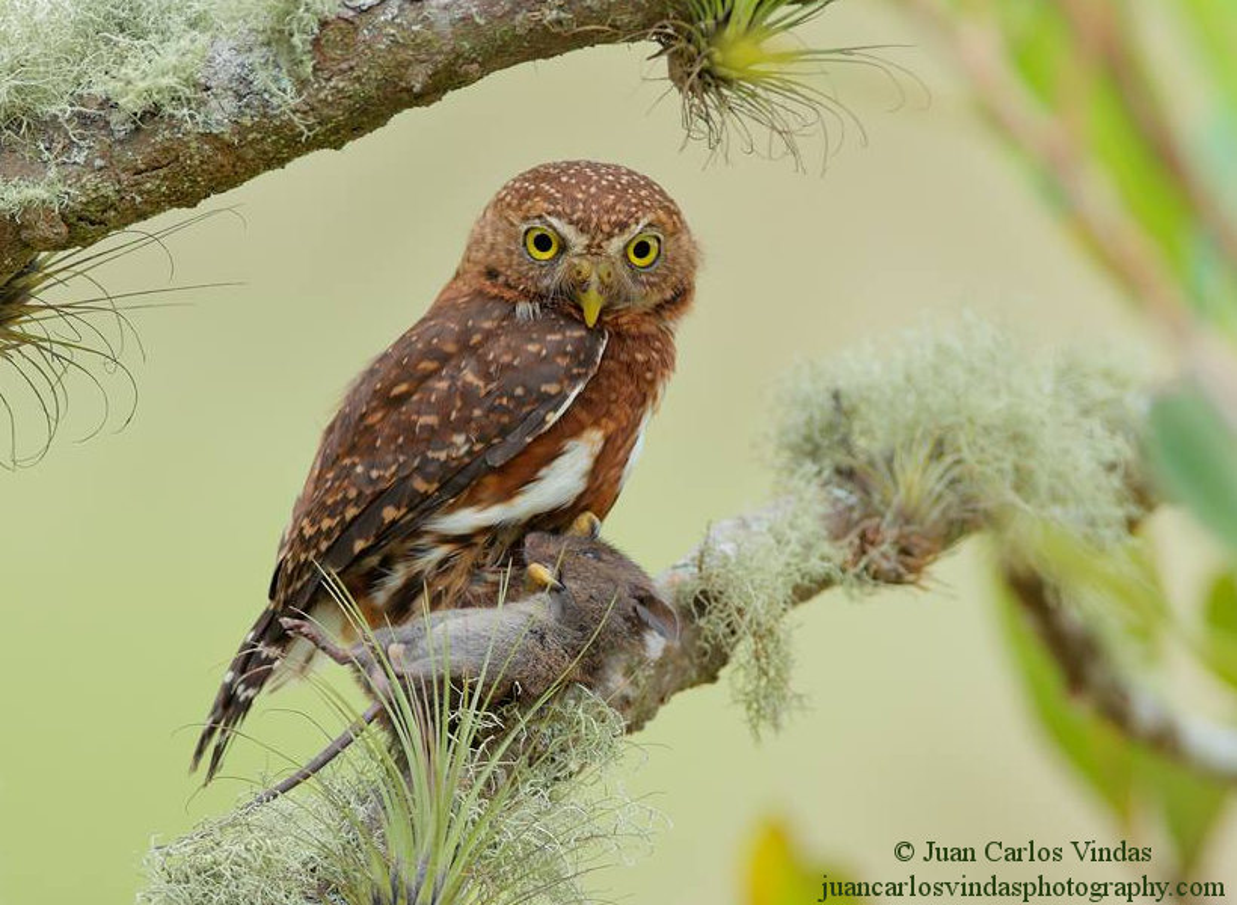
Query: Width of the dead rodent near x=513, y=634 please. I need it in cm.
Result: 3.1
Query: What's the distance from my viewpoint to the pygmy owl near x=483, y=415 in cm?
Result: 45.4
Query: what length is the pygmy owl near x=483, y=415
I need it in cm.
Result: 15.8
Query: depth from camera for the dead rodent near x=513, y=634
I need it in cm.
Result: 40.9
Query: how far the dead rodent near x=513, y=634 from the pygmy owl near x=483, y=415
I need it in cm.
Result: 6.2
